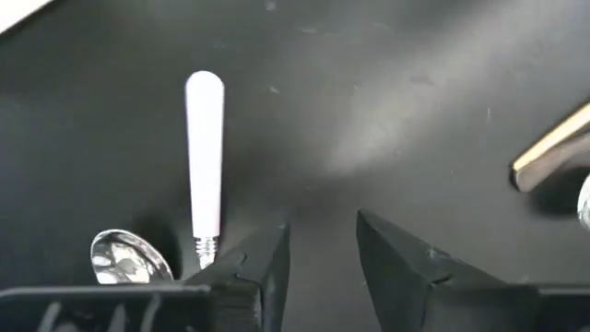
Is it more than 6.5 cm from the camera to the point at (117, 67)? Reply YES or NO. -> YES.
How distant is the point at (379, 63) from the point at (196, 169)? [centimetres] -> About 11 cm.
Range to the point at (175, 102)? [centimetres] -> About 15 cm.
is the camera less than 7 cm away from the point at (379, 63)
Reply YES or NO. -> NO.
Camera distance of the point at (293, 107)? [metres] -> About 0.16 m.
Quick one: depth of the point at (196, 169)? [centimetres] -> About 15 cm.
